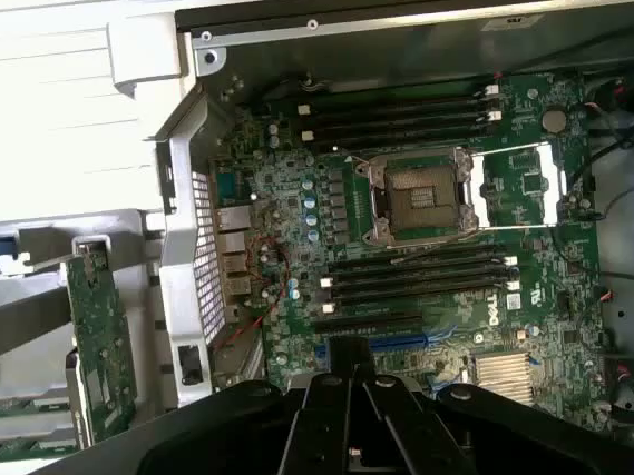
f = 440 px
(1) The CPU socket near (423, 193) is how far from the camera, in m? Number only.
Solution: 0.354
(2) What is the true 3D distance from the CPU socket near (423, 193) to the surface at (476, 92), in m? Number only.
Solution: 0.089
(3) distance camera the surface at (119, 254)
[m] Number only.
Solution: 0.345
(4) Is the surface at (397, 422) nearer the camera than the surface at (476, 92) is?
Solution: Yes.
